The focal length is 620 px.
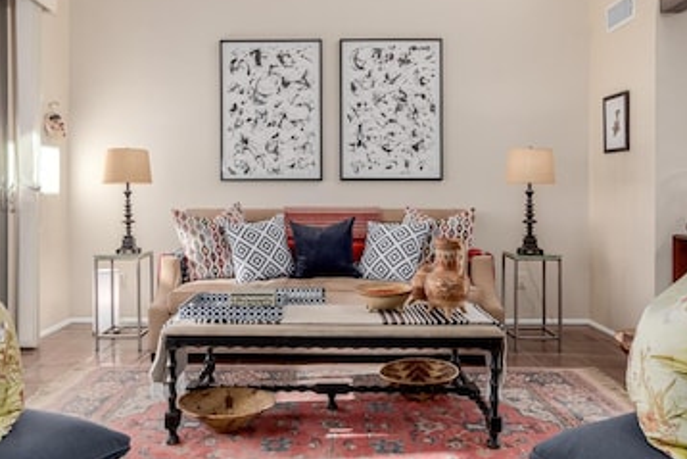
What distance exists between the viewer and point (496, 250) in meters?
4.91

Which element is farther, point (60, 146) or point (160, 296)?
point (60, 146)

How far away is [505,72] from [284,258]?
7.35 feet

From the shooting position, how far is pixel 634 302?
421 cm

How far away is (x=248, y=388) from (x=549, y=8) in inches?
144

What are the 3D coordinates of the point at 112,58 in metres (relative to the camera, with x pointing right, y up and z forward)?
(-1.80, 1.33, 4.65)

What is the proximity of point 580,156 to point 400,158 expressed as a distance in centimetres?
138

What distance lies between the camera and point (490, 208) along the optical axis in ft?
15.9

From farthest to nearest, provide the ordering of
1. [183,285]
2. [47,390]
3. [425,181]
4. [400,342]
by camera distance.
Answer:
[425,181] → [183,285] → [47,390] → [400,342]

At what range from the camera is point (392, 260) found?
4138mm

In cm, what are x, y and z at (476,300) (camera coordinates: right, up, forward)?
(77, -40, 375)

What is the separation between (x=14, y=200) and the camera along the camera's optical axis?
13.3 ft

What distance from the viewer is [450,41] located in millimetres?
4733

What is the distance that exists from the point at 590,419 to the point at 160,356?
1.93 metres

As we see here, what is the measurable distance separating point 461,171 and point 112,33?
9.54 ft

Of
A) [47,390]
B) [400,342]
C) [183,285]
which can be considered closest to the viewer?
[400,342]

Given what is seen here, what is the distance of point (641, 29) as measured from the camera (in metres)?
3.99

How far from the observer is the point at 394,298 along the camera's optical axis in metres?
2.92

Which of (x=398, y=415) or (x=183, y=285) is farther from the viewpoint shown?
(x=183, y=285)

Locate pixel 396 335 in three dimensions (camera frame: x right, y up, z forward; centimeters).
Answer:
(21, -42, 259)

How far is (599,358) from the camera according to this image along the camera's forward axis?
4.03 metres

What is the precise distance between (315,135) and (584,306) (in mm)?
2435

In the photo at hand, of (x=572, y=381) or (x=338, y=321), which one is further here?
(x=572, y=381)
